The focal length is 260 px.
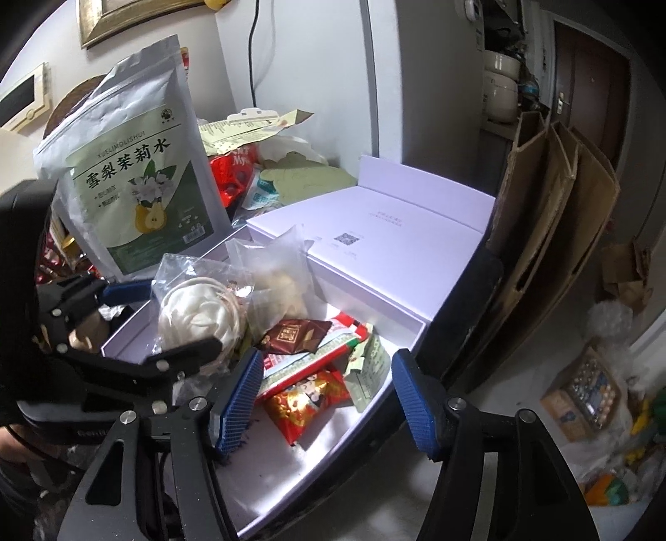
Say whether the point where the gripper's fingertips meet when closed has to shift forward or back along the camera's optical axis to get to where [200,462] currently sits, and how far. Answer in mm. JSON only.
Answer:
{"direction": "back", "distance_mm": 79}

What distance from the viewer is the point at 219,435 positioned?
0.213ft

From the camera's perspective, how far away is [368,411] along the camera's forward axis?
0.141m

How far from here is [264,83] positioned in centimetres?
41.4

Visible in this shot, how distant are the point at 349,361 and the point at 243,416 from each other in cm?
10.6

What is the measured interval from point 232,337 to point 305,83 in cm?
43.4

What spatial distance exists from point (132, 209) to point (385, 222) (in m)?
0.283

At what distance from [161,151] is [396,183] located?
32.0 centimetres

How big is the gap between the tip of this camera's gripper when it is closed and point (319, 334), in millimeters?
82

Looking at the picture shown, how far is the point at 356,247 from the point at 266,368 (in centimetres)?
13.5

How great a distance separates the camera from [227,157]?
28.3 centimetres

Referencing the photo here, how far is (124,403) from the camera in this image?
0.077 meters

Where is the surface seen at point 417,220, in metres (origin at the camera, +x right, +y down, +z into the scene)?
(0.115, -0.082, 0.309)

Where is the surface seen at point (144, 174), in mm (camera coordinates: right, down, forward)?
(-178, -107, 185)

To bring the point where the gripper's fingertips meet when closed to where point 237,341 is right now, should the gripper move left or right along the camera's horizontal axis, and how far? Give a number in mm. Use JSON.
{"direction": "left", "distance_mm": 72}

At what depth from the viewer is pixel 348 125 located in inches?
14.34

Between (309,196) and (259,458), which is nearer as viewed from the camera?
(259,458)

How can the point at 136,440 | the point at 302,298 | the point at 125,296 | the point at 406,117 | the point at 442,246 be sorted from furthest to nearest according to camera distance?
the point at 406,117 > the point at 442,246 > the point at 302,298 > the point at 125,296 > the point at 136,440

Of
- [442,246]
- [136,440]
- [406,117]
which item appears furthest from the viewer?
[406,117]

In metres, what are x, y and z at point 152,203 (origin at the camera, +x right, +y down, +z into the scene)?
(-0.178, -0.082, 0.207)

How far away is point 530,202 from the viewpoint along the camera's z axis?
381 mm

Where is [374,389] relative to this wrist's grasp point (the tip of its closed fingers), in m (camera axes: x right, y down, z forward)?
(0.035, 0.044, 0.054)

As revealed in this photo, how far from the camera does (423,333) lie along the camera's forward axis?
17.3 cm

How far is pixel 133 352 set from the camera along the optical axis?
214mm

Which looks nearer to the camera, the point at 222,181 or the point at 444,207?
the point at 222,181

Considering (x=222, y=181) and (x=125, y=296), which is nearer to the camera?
(x=125, y=296)

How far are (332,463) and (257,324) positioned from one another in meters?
0.132
